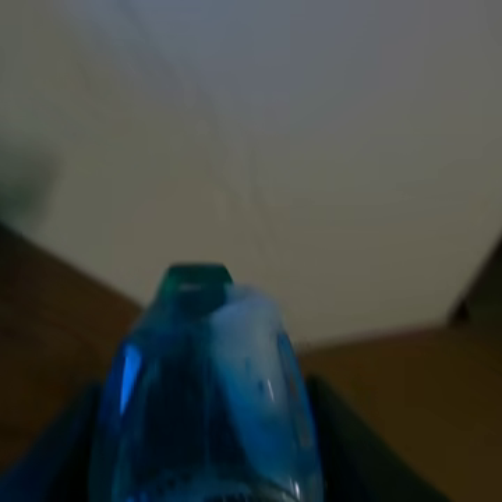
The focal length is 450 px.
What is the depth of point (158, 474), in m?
0.066
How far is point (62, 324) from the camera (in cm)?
31.7
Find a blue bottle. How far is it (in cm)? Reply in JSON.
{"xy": [205, 439], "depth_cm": 6.8}
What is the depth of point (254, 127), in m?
0.215
